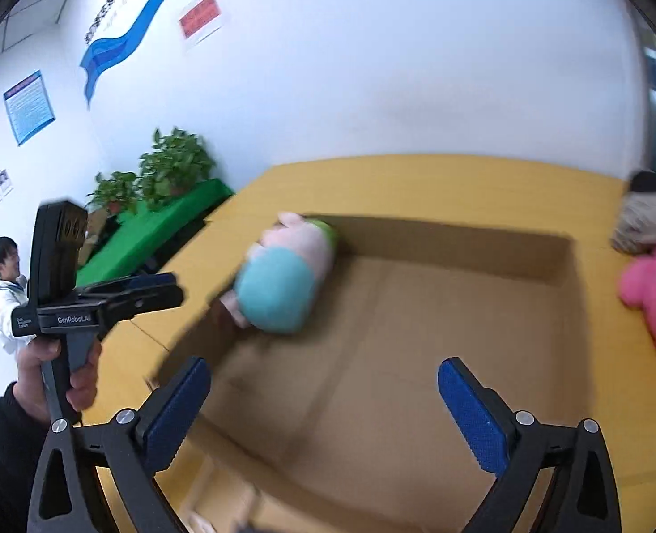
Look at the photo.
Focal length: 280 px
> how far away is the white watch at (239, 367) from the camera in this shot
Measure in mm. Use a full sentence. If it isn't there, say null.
null
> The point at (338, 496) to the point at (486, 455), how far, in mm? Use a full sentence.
Measured point to point, the point at (338, 496) and the point at (486, 455) are 205 millimetres apart.
